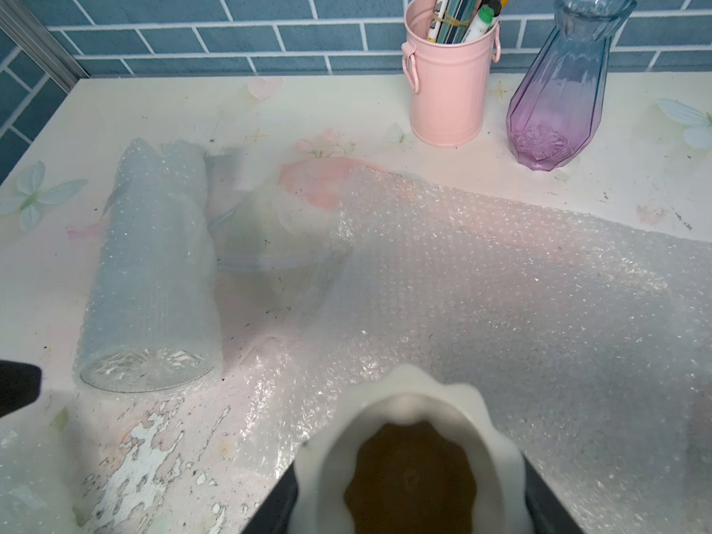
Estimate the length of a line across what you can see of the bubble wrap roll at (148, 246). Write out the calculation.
Real size ≈ 23.2 cm
Endpoints: (148, 144), (148, 390)
Size in the image = 390 − 144 = 246 px
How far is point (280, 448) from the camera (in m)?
0.277
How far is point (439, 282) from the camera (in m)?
0.330
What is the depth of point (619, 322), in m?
0.301
